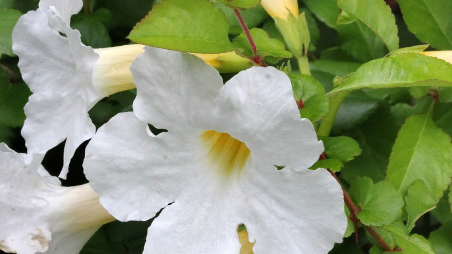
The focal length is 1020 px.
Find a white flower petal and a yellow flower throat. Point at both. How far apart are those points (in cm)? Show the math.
White flower petal: pixel (134, 168), depth ≈ 24.0 cm
Yellow flower throat: pixel (225, 152), depth ≈ 25.5 cm
Gap across the image ≈ 2.2 cm
Depth gap = 25.5 - 24.0 = 1.5 cm
Straight-line distance = sqrt(gap across the image^2 + depth gap^2) = sqrt(2.2^2 + 1.5^2) = 2.7 cm
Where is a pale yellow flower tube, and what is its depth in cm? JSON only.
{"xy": [126, 55], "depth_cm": 26.0}
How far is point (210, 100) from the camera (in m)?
0.235
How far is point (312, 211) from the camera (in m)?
0.233
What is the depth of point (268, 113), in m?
0.227
